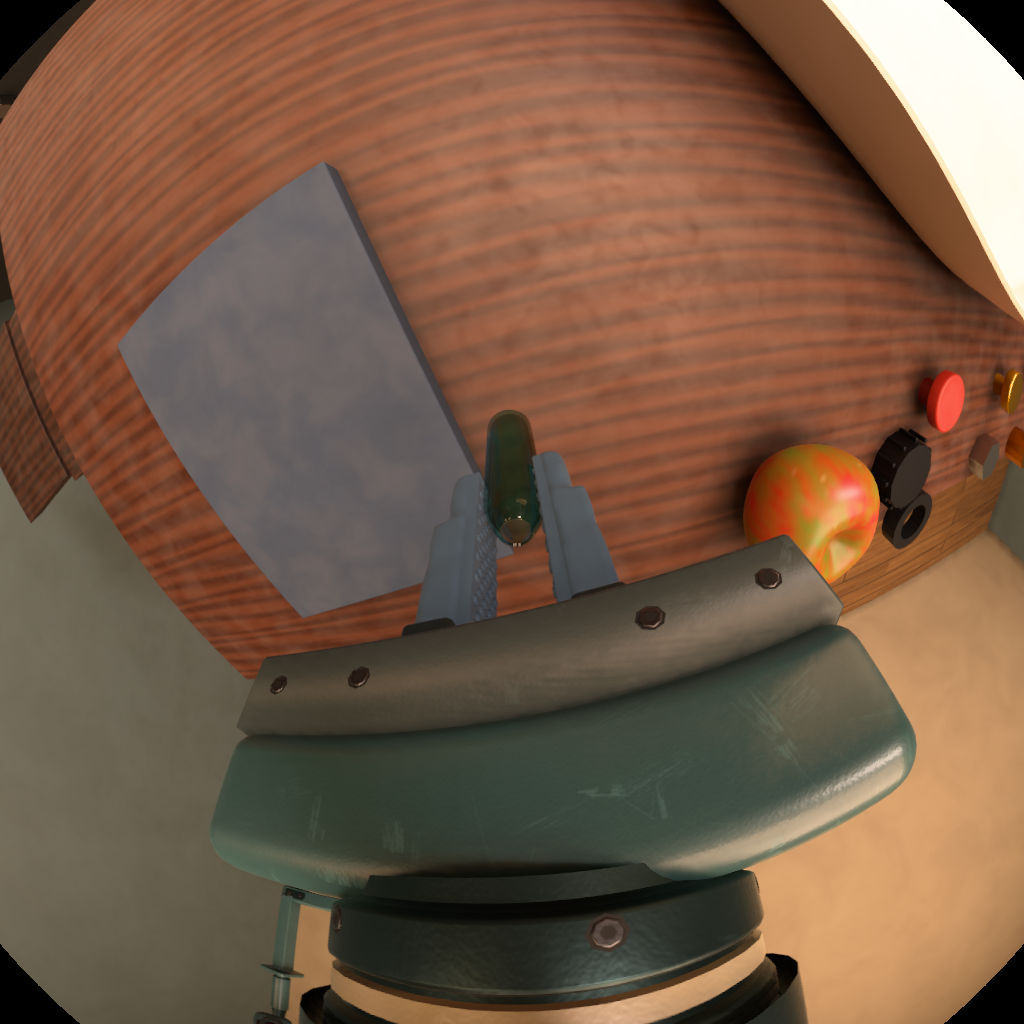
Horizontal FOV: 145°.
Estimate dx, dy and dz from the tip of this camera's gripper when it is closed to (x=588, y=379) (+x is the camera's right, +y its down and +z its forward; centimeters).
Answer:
(6.1, -9.6, 15.5)

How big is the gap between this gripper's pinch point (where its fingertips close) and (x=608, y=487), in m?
0.228

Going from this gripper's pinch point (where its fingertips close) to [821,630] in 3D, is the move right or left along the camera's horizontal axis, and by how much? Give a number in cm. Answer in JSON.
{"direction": "right", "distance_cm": 4.4}

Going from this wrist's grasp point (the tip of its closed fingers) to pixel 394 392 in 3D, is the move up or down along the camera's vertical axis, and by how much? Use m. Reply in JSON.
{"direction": "up", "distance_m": 0.078}

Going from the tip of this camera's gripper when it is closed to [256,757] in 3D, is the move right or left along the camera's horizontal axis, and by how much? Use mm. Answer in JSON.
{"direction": "left", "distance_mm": 45}

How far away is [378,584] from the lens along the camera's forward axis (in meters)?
0.381

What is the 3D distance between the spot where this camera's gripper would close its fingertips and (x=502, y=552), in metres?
0.217

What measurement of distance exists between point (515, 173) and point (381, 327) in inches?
5.93

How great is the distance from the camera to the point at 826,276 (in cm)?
24.6

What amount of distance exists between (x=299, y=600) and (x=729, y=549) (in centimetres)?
48.3

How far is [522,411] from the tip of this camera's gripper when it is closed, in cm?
18.4

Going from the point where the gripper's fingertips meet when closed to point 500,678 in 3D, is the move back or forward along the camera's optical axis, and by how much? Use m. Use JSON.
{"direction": "back", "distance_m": 0.096}

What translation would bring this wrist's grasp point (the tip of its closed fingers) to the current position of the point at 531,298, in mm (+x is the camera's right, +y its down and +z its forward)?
(14, -149, 119)

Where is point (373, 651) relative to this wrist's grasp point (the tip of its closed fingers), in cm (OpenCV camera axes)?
(-2.6, 3.6, -8.4)

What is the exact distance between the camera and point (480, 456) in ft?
1.122

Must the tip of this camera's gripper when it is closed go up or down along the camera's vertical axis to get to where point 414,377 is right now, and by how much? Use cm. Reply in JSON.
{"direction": "up", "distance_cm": 8.7}

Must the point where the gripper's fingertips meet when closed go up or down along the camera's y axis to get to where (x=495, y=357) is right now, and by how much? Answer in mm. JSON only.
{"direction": "up", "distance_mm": 109}

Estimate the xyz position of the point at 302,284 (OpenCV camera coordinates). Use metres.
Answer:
(-0.149, -0.162, 0.229)

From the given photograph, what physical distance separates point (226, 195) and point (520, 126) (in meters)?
0.240

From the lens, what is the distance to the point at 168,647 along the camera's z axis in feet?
4.472
